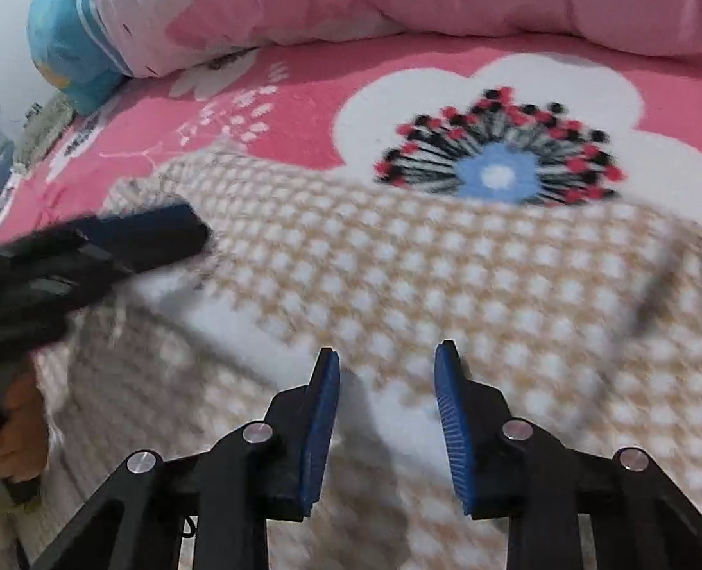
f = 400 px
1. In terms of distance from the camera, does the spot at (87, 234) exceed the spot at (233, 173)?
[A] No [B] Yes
[A]
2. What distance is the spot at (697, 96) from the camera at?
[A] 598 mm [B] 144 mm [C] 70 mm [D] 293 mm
[B]
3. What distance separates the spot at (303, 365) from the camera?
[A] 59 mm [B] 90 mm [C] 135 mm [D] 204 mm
[C]
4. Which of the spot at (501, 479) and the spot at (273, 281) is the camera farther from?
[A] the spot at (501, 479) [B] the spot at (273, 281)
[B]
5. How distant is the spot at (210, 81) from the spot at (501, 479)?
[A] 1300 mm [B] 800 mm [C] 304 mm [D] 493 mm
[D]
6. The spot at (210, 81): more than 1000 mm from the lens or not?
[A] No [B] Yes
[A]
